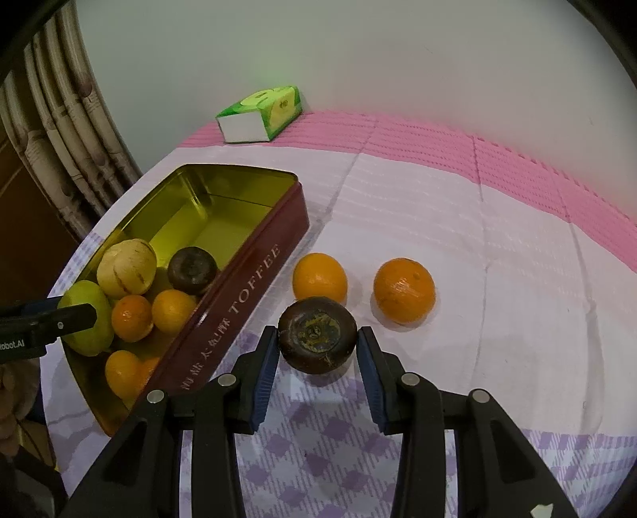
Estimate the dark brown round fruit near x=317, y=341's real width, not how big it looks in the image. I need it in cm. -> It's about 3.6 cm across.
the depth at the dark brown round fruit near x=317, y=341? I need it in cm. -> Depth: 10.6 cm.
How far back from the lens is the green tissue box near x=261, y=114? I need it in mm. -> Looks like 305 mm.
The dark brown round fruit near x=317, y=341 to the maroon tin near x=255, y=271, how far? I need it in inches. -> I get 3.0 in.
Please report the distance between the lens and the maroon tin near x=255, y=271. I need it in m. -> I'd estimate 0.163 m.
